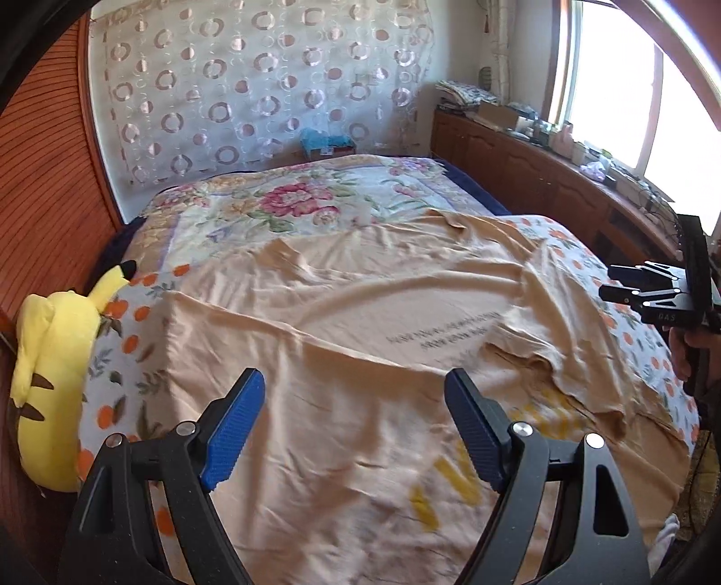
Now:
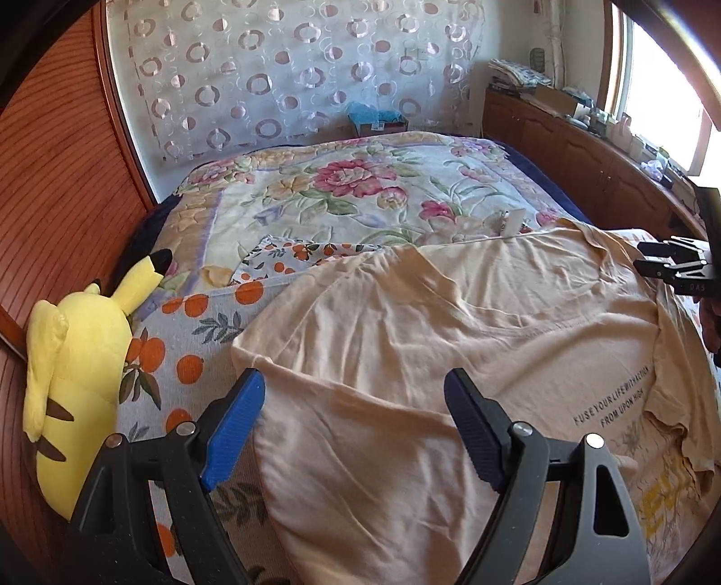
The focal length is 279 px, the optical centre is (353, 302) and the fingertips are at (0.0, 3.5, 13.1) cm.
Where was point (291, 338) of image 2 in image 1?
[200, 290]
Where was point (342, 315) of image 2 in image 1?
[230, 276]
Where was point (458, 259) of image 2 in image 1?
[314, 242]
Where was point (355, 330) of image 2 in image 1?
[234, 285]
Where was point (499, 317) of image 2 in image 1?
[333, 274]
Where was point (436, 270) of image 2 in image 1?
[291, 248]
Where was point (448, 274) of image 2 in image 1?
[301, 250]
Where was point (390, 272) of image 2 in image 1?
[263, 251]
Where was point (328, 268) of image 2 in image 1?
[227, 253]
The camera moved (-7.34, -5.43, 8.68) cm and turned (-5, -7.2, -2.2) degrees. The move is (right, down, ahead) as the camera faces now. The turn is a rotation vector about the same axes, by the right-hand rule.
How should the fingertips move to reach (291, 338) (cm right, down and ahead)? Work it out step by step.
In image 1: (200, 290)
Lens distortion: noticeable, but triangulation still works here
Without the rotation = (200, 290) rotated by (5, 7.2, 2.2) degrees = (243, 262)
Parallax in y = 262 - 338 = -76 px
Pixels from centre = 262 - 302 = -40 px
Depth = (focal length * move down - pixels from centre * move ahead) / parallax = (279 * (-5.43) - (-40) * 8.68) / (-76) = (-1514.97 - (-347.2)) / (-76) = -1167.77 / (-76) = 15.4 cm
Right of the camera = (x - centre x) * depth / focal length = (291 - 353) * 15.4 / 279 = -3.4 cm
Down from the camera = (y - centre y) * depth / focal length = (338 - 302) * 15.4 / 279 = 2.0 cm
Offset = (right, down, depth) - fingertips = (-3.4, 2.0, 15.4) - (0.0, 3.5, 13.1) = (-3.4, -1.5, 2.3) cm
Would the fingertips close on that exact spot? no
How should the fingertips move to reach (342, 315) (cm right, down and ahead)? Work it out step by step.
In image 1: (230, 276)
Lens distortion: too large to triangulate
Estimated depth ≈ 15.4 cm
Right of the camera = (x - centre x) * depth / focal length = (342 - 353) * 15.4 / 279 = -0.6 cm
Down from the camera = (y - centre y) * depth / focal length = (315 - 302) * 15.4 / 279 = 0.7 cm
Offset = (right, down, depth) - fingertips = (-0.6, 0.7, 15.4) - (0.0, 3.5, 13.1) = (-0.6, -2.8, 2.3) cm
Would the fingertips close on that exact spot? no
